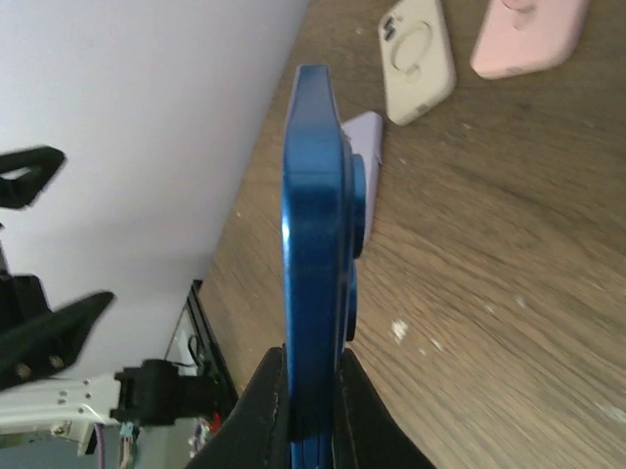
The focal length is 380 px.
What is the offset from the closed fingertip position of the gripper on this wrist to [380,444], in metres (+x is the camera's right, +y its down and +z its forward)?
(0.008, -0.005, -0.042)

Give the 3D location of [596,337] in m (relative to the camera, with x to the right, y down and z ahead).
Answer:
(0.166, 0.060, 0.220)

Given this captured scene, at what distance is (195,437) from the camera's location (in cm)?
63.7

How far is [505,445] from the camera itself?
0.247 metres

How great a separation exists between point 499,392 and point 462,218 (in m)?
0.133

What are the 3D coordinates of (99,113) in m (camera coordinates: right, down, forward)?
(-0.363, -0.207, 0.648)

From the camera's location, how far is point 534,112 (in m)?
0.282

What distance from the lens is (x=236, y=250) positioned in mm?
687

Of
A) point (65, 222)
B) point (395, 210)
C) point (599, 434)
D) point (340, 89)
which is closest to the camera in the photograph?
point (599, 434)

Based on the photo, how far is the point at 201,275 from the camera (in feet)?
2.796

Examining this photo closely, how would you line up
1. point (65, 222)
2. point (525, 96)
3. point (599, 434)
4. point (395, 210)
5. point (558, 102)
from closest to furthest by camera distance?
point (599, 434)
point (558, 102)
point (525, 96)
point (395, 210)
point (65, 222)

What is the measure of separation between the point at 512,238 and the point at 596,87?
0.369 feet

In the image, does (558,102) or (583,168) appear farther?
(558,102)

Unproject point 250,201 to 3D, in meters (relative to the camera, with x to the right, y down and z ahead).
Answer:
(-0.107, -0.058, 0.682)

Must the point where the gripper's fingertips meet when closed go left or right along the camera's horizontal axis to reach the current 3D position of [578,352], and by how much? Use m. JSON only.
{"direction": "right", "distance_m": 0.158}

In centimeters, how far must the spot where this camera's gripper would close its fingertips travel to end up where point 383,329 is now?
27.5

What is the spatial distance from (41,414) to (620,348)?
595 millimetres

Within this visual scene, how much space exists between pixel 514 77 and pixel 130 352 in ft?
2.894

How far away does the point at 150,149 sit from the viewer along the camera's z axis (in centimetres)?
70.5

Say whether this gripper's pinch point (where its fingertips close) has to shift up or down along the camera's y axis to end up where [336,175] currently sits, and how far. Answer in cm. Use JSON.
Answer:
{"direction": "up", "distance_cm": 4.2}

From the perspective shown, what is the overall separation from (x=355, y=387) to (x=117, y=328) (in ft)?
2.876

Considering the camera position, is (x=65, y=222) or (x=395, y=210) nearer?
(x=395, y=210)

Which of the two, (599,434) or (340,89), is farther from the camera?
(340,89)

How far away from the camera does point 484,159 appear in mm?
309

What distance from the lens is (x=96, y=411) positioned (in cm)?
49.0

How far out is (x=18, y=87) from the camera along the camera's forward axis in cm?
58.9

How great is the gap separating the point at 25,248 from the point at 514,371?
2.549ft
